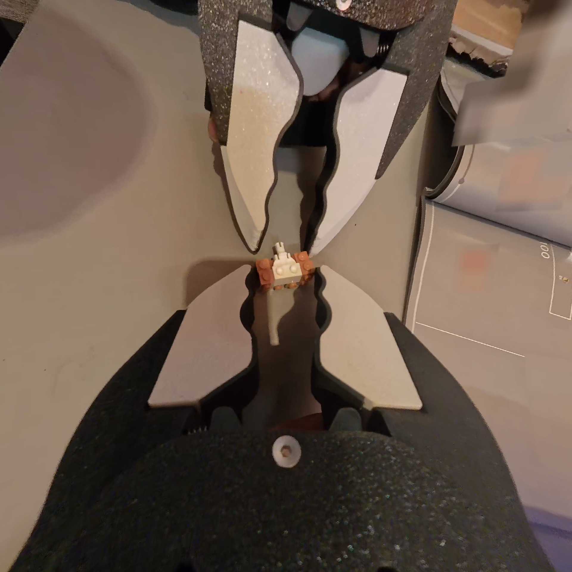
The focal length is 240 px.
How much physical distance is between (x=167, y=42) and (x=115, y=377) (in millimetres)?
241

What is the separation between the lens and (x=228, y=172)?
11.2 centimetres

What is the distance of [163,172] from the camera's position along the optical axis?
15.6 cm

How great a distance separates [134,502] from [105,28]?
0.924 feet

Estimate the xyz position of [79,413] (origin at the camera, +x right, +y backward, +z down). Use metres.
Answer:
(-0.103, -0.120, 0.063)

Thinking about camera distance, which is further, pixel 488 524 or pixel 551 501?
pixel 551 501

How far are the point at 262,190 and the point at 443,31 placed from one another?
9.4cm

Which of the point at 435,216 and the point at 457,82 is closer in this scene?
the point at 435,216

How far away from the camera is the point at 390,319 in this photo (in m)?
0.090

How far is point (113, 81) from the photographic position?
16.6 cm

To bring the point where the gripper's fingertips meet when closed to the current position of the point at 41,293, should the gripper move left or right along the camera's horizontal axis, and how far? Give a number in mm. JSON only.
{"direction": "left", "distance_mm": 132}

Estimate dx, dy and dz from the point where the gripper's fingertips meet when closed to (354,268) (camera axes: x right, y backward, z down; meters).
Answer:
(0.046, -0.017, -0.002)

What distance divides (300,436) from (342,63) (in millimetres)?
151

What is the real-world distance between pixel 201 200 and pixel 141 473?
0.146 meters

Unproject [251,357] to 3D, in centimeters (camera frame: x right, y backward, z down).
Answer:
(-1.1, -7.4, 2.2)

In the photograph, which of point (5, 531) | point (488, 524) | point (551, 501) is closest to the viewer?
point (488, 524)

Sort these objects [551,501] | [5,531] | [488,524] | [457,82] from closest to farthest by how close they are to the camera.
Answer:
1. [488,524]
2. [5,531]
3. [551,501]
4. [457,82]

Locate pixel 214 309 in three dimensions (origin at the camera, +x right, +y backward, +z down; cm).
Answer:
(-2.7, -9.3, 0.9)

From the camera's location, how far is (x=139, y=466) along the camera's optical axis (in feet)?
0.154

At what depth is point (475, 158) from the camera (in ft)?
0.482

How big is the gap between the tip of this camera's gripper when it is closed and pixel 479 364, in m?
0.140

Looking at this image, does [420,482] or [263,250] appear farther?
[263,250]

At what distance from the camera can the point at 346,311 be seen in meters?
0.093

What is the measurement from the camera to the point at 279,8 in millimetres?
92

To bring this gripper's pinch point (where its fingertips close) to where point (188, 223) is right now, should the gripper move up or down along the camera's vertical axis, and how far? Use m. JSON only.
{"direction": "up", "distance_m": 0.030}

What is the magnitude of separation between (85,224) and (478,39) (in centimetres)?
32.9

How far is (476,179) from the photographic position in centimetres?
14.9
